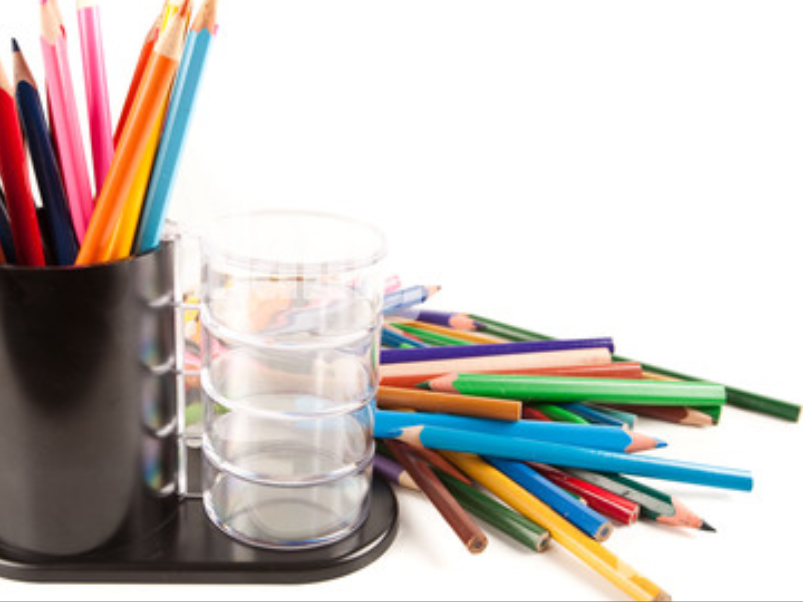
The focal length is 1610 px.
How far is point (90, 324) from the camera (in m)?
0.505
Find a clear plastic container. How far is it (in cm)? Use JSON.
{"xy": [291, 373], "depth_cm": 56.2}
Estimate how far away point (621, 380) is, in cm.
65.0
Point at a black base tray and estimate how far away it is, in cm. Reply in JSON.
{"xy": [186, 554], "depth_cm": 53.4}
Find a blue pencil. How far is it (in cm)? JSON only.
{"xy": [567, 458], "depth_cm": 57.9}
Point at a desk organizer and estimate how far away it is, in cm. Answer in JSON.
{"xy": [97, 438], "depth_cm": 51.7}
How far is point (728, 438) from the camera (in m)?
0.654
